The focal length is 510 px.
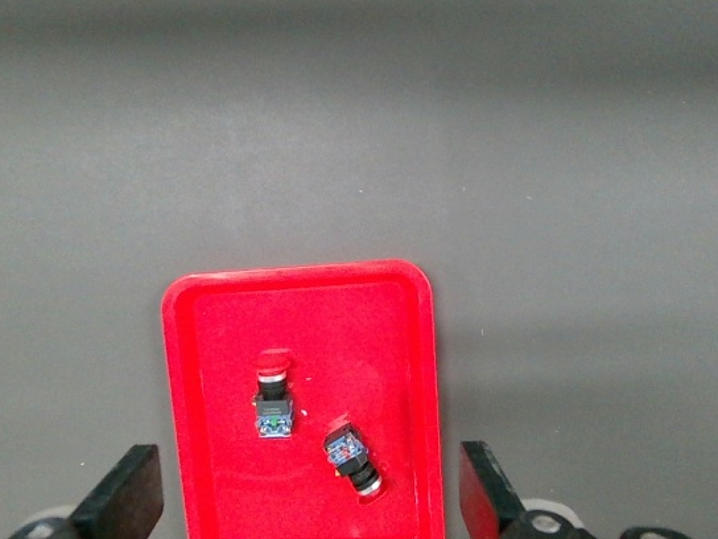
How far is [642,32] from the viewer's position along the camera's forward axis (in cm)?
50.5

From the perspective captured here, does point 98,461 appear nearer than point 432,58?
No

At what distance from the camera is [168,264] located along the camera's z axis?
0.522m

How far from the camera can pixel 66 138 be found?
510mm

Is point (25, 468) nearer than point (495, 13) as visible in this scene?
No

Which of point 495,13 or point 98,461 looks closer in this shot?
point 495,13

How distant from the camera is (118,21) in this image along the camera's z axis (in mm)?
501

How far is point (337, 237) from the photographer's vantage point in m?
0.520

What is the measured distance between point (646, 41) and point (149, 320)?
1.862ft

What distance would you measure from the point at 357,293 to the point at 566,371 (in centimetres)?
23.3

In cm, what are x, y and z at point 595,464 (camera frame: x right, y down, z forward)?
(25.1, 20.7, 54.0)

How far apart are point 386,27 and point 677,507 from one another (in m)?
0.584

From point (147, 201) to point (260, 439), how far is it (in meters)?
0.274

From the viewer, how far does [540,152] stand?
0.514 meters

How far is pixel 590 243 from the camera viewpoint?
521 millimetres

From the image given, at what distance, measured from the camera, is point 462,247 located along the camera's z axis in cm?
52.1

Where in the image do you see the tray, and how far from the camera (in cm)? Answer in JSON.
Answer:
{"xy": [210, 490], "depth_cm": 53.8}

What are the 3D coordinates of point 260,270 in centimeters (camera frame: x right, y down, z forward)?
(-10.0, 0.1, 51.6)
